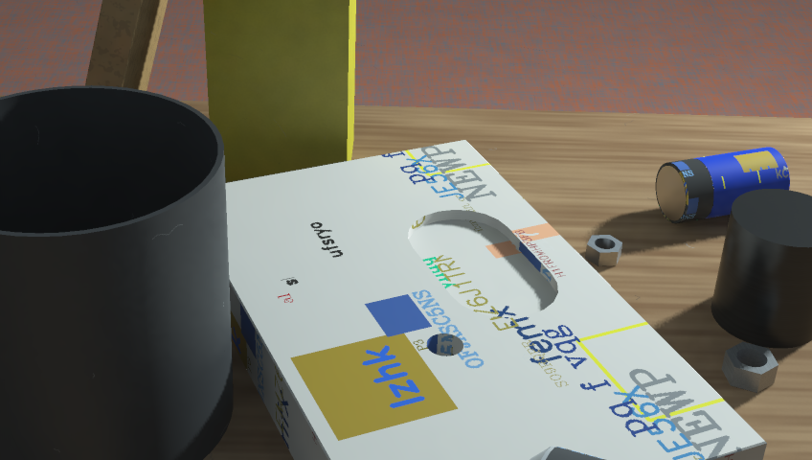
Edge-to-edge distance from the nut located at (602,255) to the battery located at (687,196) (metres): 0.03 metres
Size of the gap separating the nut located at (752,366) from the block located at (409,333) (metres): 0.03 metres
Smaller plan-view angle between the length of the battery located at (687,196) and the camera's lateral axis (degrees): 20°
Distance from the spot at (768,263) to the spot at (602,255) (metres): 0.07 metres
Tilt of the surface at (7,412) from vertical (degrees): 1°
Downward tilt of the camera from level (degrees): 32°
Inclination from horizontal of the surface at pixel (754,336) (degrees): 90°
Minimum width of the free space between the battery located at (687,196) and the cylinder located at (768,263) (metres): 0.04 metres
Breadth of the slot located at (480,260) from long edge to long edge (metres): 0.04 metres
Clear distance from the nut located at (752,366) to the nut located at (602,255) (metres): 0.07 metres
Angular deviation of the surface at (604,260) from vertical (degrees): 0°
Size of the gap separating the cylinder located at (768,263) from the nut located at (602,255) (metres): 0.04 metres
